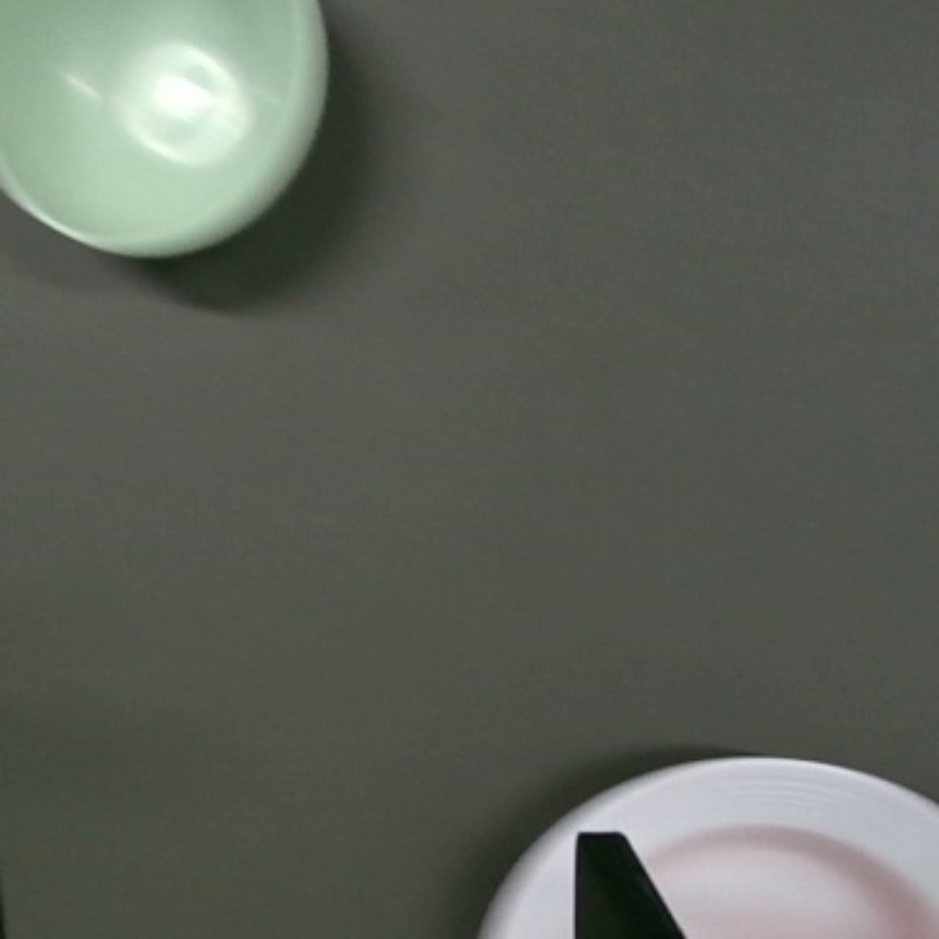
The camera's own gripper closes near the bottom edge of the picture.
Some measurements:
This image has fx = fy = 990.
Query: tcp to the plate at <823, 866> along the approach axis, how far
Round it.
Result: about 22 cm
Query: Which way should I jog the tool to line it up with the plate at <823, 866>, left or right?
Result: right
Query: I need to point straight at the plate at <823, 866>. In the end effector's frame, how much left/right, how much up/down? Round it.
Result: right: 20 cm, then down: 9 cm
